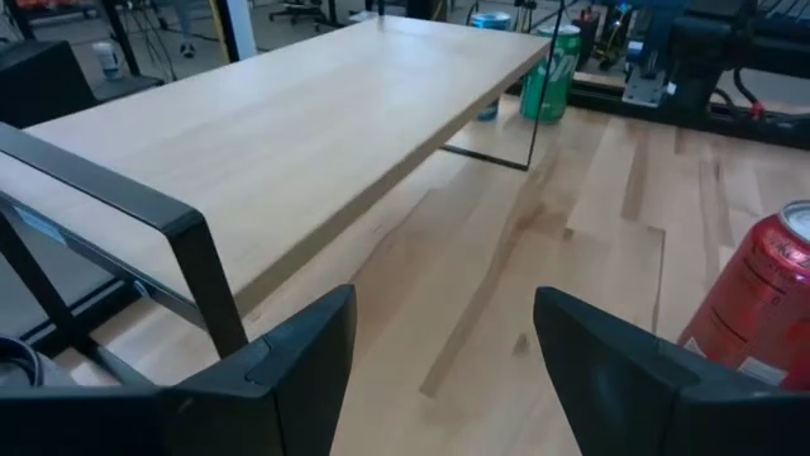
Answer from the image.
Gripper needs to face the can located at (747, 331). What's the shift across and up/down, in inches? 6.8 inches right / 2.8 inches down.
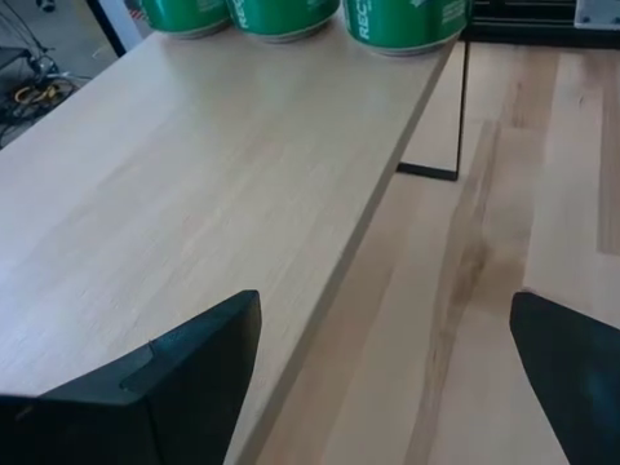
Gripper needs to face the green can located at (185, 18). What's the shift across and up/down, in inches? 4.2 inches left / 3.6 inches up.
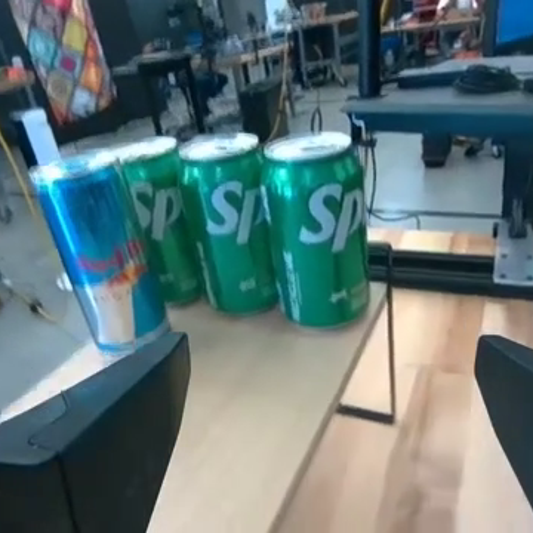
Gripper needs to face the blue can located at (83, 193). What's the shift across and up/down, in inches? 4.9 inches left / 0.2 inches up.
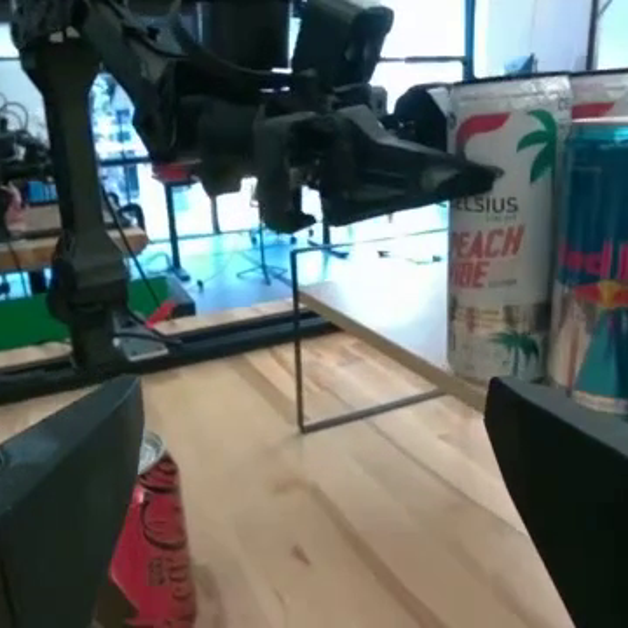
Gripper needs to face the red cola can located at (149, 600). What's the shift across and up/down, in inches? 3.1 inches left / 7.7 inches down.
